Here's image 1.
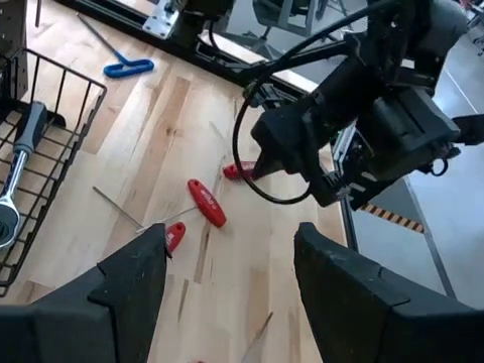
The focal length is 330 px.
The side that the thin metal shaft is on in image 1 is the left.
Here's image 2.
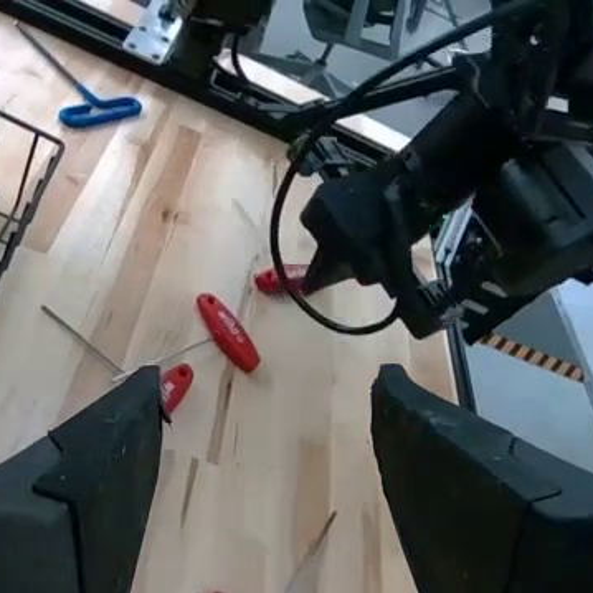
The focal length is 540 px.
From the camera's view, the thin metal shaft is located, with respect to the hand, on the left.
